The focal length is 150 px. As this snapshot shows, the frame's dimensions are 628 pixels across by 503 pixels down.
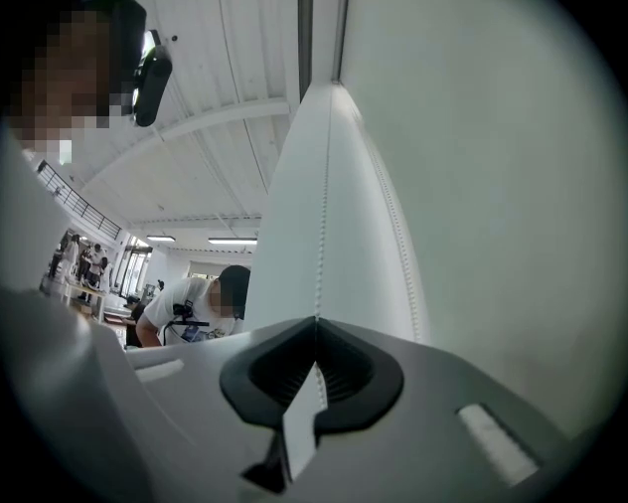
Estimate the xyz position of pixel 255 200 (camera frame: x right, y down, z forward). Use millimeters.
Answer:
(-919, -805, 2205)

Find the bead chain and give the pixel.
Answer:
[322, 225]

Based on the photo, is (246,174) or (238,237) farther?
(238,237)

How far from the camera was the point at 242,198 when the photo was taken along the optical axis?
2.161 m

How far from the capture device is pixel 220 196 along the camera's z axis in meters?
2.100

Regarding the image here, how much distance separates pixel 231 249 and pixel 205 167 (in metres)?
2.398

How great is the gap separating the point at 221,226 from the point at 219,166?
1355mm

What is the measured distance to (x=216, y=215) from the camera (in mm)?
2552

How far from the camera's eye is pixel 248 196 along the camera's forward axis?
212.1 centimetres

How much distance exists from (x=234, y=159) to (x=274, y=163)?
1.696 feet

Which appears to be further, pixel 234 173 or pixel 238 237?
pixel 238 237

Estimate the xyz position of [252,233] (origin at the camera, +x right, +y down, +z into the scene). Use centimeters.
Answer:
(-126.0, -37.6, 294.8)

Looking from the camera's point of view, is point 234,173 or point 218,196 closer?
point 234,173

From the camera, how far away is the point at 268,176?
70.17 inches

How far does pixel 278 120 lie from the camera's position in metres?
1.139

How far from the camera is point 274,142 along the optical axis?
4.451ft

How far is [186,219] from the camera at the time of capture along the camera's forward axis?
2636mm

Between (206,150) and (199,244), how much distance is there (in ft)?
9.270
